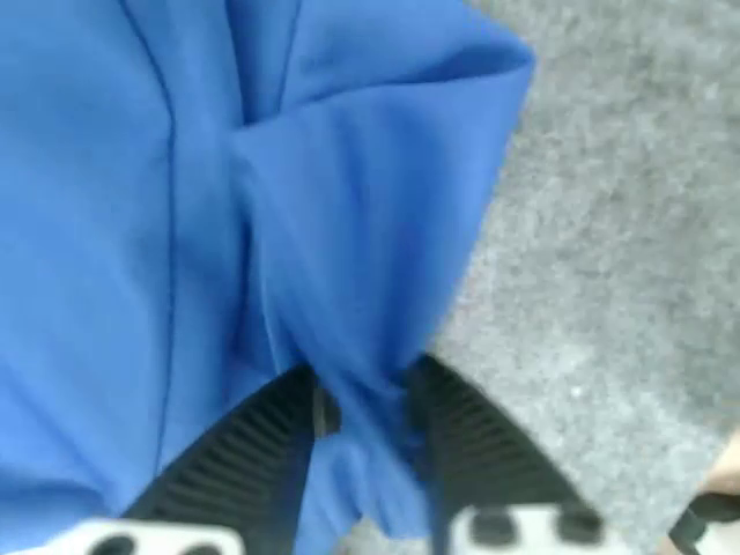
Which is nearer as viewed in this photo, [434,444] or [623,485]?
[434,444]

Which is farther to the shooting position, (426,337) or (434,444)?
(426,337)

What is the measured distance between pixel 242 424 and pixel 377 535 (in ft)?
0.23

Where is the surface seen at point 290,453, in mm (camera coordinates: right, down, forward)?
(-14, 32, 97)

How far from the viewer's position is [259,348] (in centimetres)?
12.4

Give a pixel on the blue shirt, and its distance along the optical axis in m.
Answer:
(279, 208), 0.106 m

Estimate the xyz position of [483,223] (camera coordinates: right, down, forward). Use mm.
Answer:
(25, -12, 111)

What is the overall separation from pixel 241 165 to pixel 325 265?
26 millimetres

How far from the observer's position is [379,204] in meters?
0.11

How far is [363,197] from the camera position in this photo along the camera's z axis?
10.7cm

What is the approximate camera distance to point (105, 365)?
122 mm

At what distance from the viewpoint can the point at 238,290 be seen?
0.384 ft

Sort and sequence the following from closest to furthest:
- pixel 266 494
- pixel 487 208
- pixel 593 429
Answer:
pixel 266 494 → pixel 487 208 → pixel 593 429

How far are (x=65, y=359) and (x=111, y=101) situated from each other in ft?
0.20

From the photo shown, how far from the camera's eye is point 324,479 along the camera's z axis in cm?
13.5

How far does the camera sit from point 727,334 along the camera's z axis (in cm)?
12.2

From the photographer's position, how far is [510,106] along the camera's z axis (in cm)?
9.7
